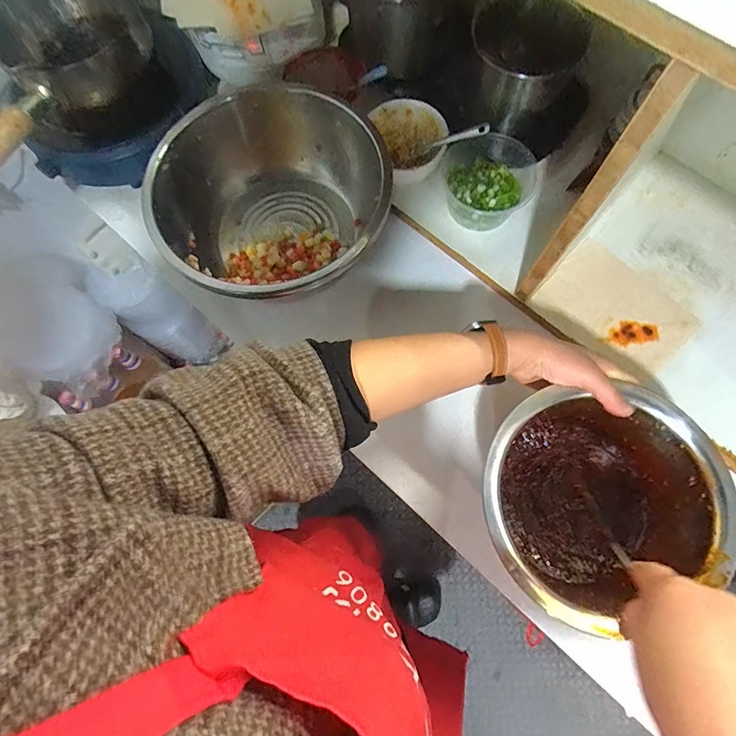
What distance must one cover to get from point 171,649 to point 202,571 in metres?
0.038

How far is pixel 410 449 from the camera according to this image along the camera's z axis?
502mm

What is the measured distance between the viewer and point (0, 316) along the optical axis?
0.892 m

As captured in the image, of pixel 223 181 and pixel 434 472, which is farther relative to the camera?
pixel 223 181

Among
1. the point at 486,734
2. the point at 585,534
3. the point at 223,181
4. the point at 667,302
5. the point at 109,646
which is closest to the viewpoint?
the point at 109,646

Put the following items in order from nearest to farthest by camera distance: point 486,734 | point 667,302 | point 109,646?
point 109,646 → point 667,302 → point 486,734

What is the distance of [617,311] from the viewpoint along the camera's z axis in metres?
0.528

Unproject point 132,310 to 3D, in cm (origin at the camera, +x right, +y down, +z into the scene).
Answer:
(-49.1, -12.1, 90.4)

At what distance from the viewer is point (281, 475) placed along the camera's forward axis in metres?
0.285

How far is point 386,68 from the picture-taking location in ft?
1.826

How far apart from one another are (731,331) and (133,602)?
64.6cm

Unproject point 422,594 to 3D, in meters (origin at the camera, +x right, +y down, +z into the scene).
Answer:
(0.162, 0.672, 1.287)

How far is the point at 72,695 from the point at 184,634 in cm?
5.0

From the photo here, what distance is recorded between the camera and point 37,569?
0.168 meters

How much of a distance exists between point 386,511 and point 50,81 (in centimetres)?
122.5

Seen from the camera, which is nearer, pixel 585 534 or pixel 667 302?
pixel 585 534

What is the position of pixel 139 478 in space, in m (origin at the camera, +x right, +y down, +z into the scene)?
(-0.120, 0.058, 0.227)

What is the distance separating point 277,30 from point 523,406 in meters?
0.515

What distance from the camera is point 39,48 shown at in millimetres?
533

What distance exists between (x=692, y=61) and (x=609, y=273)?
0.331 m

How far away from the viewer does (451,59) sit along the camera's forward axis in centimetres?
56.9

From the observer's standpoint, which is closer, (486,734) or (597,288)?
(597,288)

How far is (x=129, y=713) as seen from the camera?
0.166m
